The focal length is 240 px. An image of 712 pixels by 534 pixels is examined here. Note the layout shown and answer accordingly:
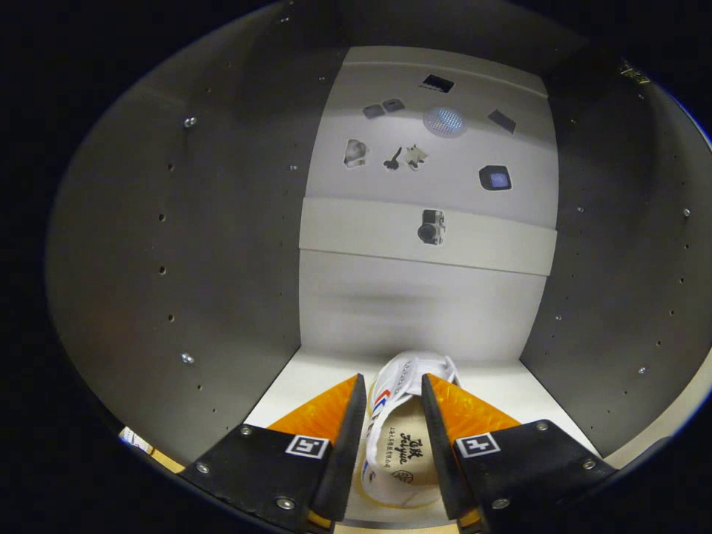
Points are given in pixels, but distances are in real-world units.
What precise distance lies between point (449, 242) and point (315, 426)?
0.915 ft

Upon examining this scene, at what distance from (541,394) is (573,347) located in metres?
0.088

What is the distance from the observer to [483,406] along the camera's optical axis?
0.284 ft

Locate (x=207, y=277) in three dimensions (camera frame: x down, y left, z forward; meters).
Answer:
(0.007, 0.105, 0.148)

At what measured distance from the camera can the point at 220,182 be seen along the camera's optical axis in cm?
14.4

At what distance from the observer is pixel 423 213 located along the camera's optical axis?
29.5 centimetres

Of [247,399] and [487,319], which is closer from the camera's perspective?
[247,399]

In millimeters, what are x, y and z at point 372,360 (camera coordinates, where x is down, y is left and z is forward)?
(154, -20, 327)

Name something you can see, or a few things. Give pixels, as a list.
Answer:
- white shoe (397, 415)
- shoe cabinet (174, 245)

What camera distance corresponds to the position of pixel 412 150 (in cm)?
28.3

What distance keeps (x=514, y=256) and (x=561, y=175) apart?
16.9 cm

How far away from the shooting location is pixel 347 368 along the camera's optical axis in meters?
0.299

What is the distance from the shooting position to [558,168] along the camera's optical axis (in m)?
0.242

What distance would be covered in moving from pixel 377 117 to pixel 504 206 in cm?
22.9

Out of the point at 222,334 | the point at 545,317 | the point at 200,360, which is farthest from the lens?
the point at 545,317

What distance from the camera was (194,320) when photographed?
0.133 meters

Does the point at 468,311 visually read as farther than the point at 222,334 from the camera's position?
Yes

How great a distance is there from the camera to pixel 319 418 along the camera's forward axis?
9.0cm
